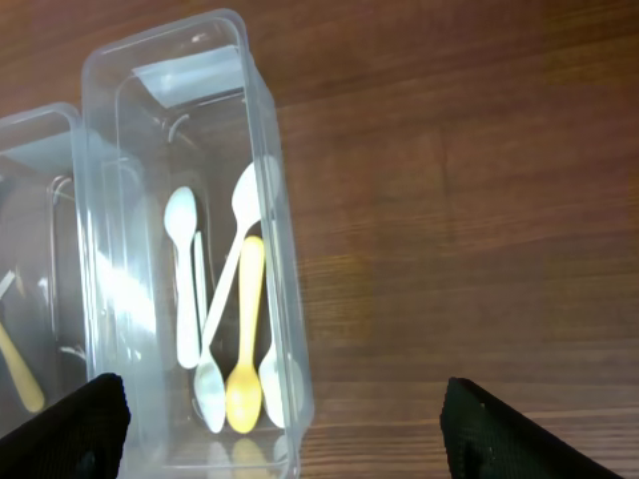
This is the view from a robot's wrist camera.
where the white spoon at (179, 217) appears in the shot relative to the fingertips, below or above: above
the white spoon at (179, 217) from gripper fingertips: 0.309 meters
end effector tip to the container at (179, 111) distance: 0.358 meters
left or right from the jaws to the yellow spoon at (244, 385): left
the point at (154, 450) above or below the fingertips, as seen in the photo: below
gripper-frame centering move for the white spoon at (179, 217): left 0.095 meters, down 0.072 meters
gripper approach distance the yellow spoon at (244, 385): 0.194 meters
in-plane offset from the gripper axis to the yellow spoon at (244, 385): left 0.033 meters, down 0.180 meters
